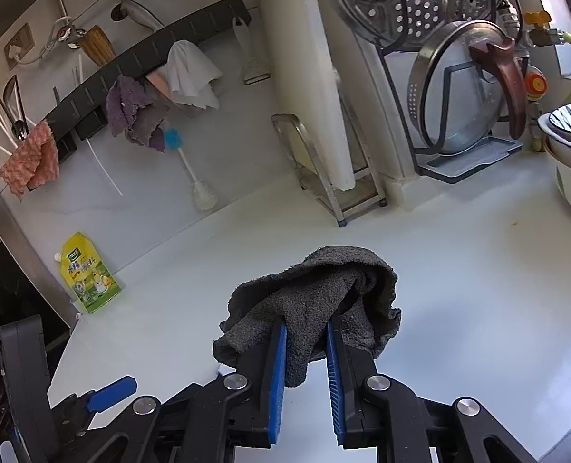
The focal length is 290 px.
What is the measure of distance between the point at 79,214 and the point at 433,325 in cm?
69.9

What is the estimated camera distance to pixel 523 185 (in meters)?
0.31

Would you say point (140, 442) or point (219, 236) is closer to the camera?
point (140, 442)

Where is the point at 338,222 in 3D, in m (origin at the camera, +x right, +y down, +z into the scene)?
(0.077, -0.013, 0.418)

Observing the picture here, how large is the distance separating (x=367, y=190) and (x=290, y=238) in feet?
0.46

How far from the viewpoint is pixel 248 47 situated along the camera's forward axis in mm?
446

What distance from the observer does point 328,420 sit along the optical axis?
0.618 feet

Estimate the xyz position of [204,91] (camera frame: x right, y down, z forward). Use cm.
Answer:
(-14.0, -24.0, 44.6)

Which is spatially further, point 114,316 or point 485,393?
point 114,316

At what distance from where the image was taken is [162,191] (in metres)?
0.57

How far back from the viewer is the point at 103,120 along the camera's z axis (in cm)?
47.0

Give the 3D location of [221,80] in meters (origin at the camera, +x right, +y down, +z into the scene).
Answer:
(-0.121, -0.283, 0.485)

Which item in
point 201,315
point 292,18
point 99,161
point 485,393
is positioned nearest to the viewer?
point 485,393

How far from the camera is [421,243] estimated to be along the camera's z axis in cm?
31.4

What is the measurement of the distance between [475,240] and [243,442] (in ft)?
1.03

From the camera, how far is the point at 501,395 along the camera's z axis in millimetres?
137

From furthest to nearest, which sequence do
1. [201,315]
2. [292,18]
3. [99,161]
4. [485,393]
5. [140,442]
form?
1. [99,161]
2. [201,315]
3. [292,18]
4. [485,393]
5. [140,442]

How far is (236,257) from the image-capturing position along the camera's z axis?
485 millimetres

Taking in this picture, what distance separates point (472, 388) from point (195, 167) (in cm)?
57.4

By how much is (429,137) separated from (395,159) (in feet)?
0.23

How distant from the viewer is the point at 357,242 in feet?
1.22

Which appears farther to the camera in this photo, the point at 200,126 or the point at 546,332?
the point at 200,126

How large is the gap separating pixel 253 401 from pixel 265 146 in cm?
55.5
